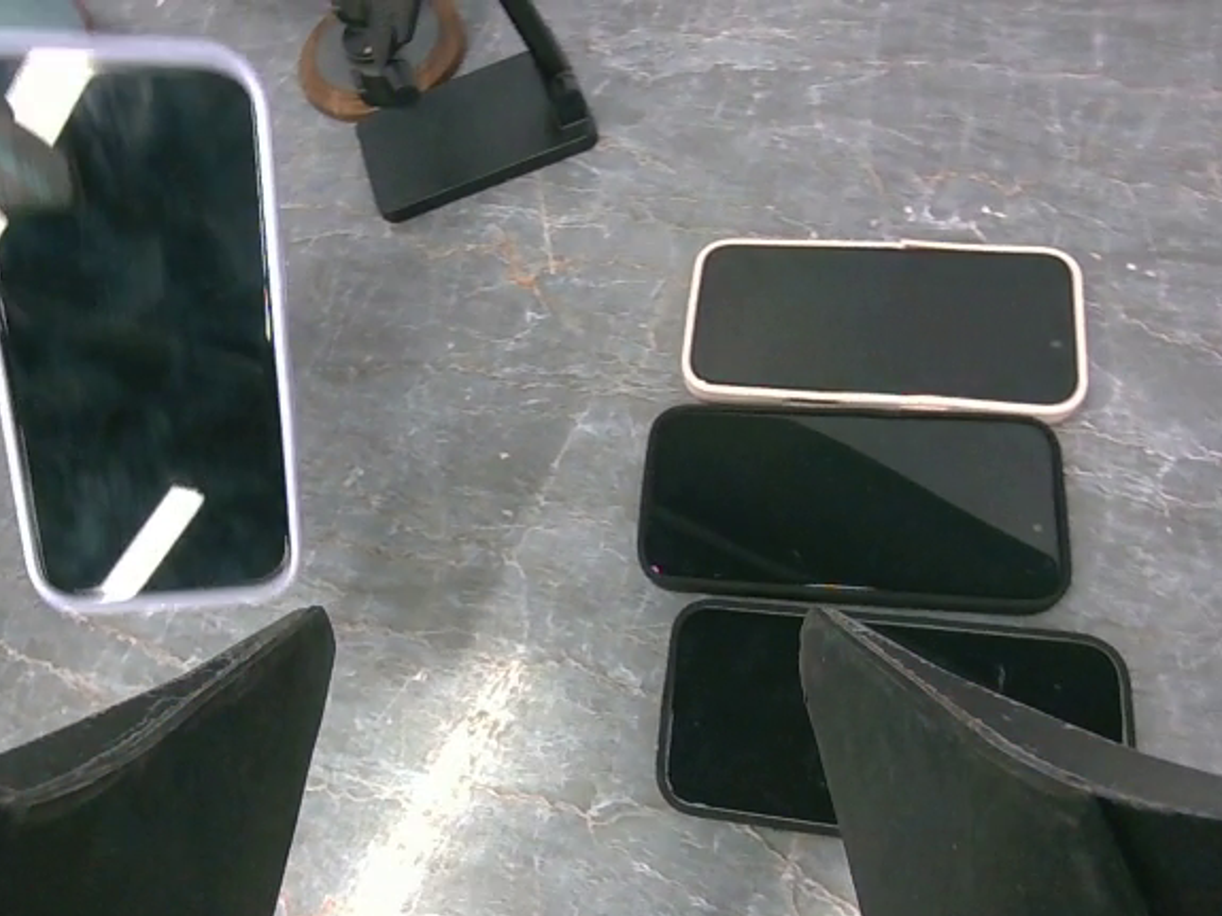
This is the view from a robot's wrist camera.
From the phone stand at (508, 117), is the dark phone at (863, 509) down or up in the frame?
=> Down.
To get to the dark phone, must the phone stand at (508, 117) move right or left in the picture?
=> Right.
